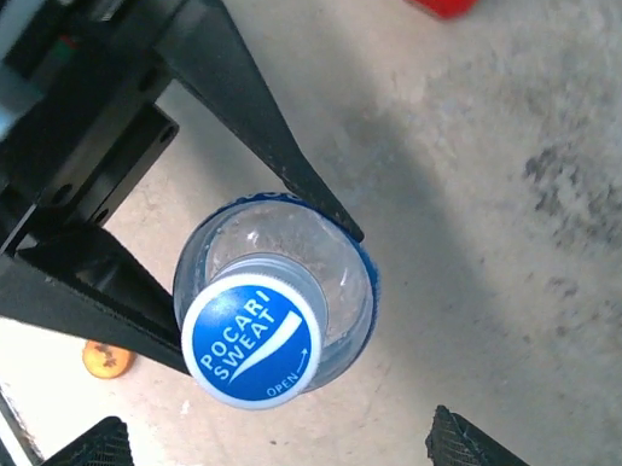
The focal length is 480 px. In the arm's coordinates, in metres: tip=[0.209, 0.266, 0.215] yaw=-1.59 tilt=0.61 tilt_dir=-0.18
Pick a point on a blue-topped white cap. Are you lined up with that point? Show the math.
Blue-topped white cap: at (253, 332)
Going straight down, the gripper lands at: (247, 367)
Offset right in the picture ≈ -0.005 m
Offset up in the picture ≈ 0.022 m
Picture right, in the arm's axes = (cos(yaw), sin(yaw)) = (cos(-1.59), sin(-1.59)) = (-0.019, -1.000)
Picture up, in the arm's axes = (-sin(yaw), cos(yaw)) = (1.000, -0.019)
Move = offset right * picture right + offset up * picture up = -0.005 * (-0.019, -1.000) + 0.022 * (1.000, -0.019) = (0.022, 0.005) m
New position = tip + move = (0.209, 0.266) + (0.022, 0.005) = (0.231, 0.271) m
Distance to move = sqrt(0.022^2 + 0.005^2) = 0.023 m
Lined up (within 0.02 m)? 0.023 >= 0.02, so no
